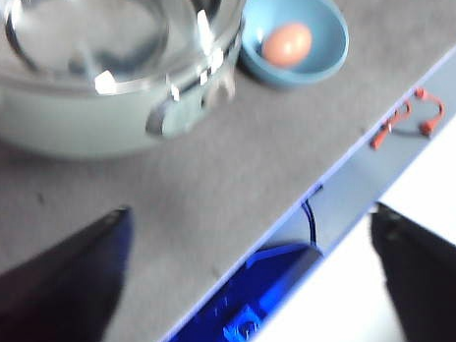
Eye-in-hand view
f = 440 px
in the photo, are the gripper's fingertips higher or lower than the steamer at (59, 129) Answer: lower
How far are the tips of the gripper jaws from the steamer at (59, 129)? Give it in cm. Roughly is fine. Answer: 22
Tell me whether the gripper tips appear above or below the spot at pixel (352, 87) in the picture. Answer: below
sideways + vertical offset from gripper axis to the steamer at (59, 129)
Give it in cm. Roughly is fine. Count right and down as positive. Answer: -13, 4
